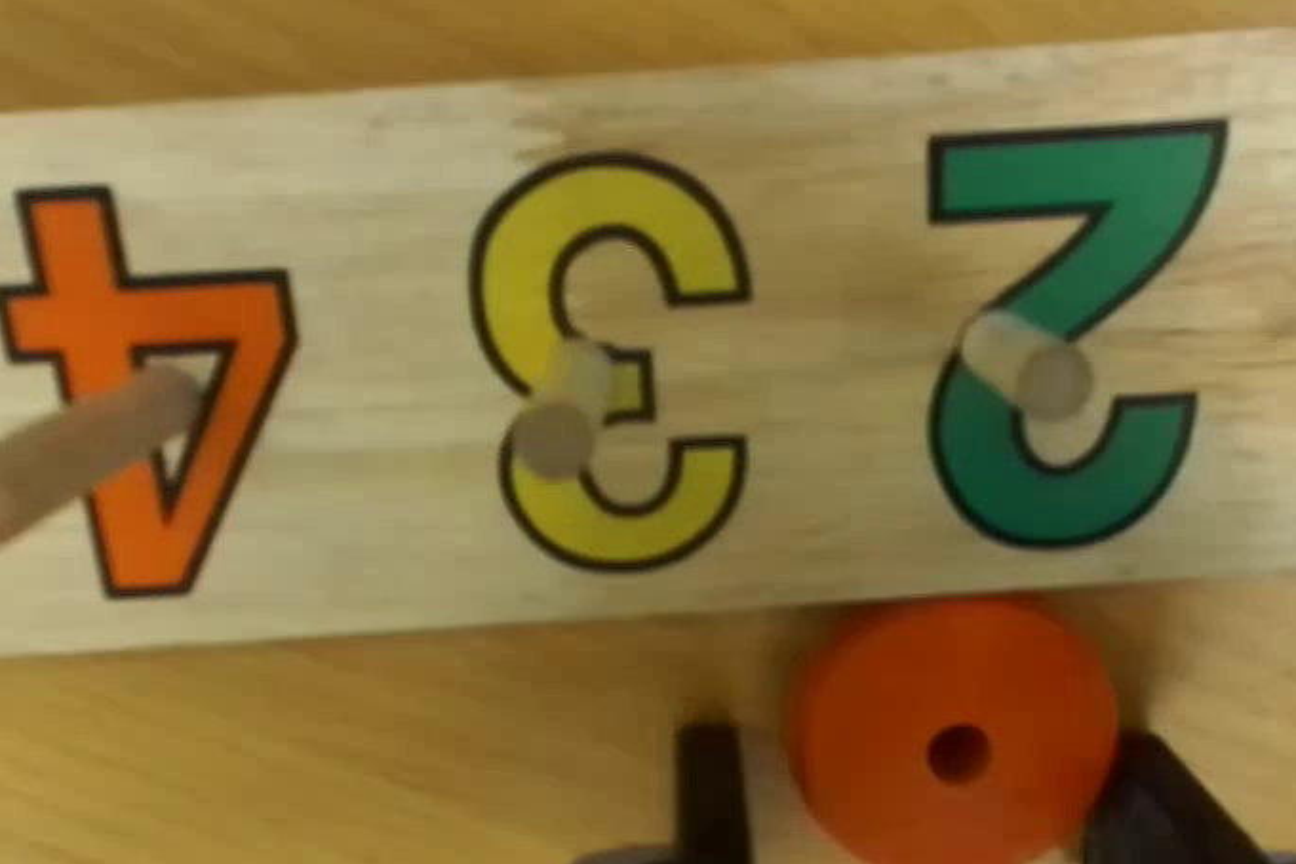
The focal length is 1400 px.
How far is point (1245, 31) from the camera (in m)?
0.13
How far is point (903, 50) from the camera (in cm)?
13.9
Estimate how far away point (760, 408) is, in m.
0.14
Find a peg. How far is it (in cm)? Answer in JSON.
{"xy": [558, 429], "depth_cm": 10.9}
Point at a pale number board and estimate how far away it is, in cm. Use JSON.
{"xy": [802, 373], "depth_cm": 13.8}
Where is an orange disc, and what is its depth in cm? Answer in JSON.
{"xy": [954, 686], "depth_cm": 15.3}
